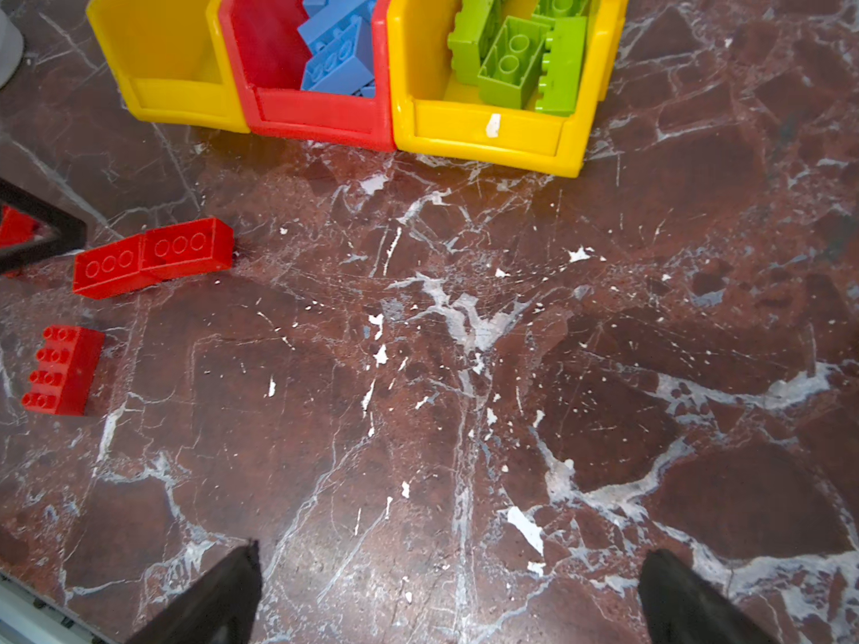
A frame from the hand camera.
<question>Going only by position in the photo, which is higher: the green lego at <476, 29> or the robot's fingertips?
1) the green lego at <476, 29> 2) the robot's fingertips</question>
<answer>1</answer>
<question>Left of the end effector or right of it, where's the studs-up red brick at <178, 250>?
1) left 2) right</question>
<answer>1</answer>
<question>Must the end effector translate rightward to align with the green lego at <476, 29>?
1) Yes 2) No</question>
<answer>1</answer>
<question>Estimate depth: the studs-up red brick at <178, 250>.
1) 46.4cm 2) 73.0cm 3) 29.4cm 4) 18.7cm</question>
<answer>3</answer>
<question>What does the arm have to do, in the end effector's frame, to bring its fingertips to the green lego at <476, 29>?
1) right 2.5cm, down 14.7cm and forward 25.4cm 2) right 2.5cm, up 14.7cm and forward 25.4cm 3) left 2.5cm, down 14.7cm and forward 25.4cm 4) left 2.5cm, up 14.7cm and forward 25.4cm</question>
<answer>2</answer>
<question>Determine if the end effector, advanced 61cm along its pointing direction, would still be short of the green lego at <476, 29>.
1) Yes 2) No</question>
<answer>2</answer>
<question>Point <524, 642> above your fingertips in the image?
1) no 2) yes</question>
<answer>1</answer>
